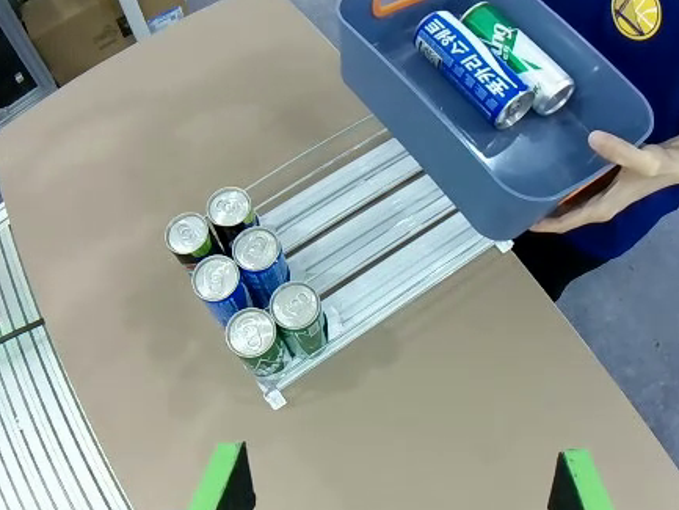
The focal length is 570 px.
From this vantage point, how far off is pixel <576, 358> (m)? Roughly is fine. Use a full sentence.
Pixel <576, 358> sits 0.67 m from the camera.
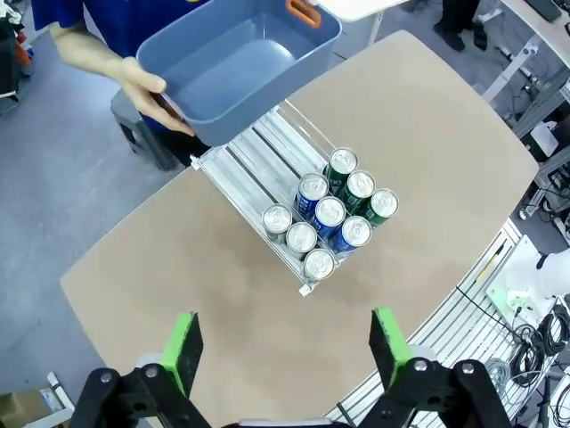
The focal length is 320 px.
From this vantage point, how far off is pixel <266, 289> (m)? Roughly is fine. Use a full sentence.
Pixel <266, 289> sits 0.64 m from the camera.
